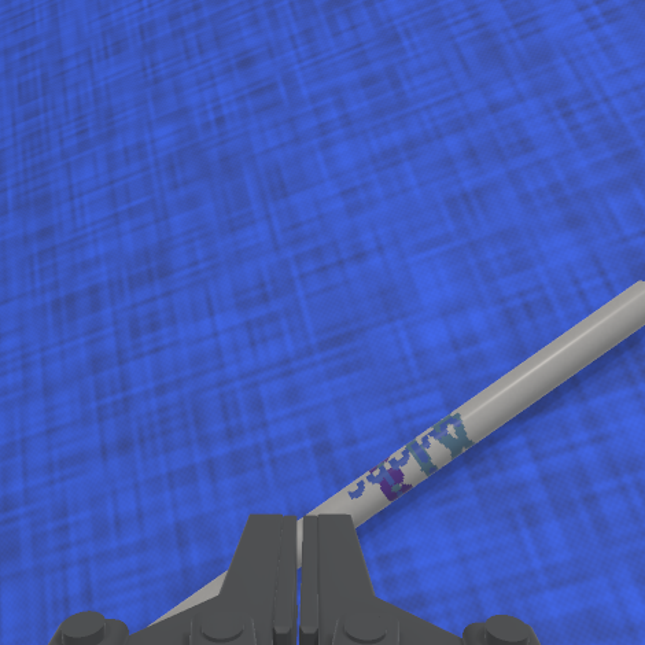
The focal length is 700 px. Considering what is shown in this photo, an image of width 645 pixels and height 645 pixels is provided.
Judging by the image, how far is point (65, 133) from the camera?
0.202 metres

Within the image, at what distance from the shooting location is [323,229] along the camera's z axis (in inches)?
6.60

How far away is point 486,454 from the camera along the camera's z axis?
0.455 ft

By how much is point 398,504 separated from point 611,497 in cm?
3.9

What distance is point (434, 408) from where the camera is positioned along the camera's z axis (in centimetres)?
14.5

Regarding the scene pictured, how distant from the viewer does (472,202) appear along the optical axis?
0.525 feet

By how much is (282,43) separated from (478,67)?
0.056m

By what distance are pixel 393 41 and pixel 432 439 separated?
0.108m

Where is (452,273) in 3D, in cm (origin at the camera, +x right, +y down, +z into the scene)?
(2.8, -1.1, 15.5)

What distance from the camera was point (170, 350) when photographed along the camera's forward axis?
166 millimetres

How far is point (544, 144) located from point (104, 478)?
0.125m

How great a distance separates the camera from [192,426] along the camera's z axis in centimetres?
15.7

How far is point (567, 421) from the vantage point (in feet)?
0.450

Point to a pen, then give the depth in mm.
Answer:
[489, 409], 135 mm

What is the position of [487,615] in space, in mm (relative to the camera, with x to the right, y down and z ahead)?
(30, 53, 128)
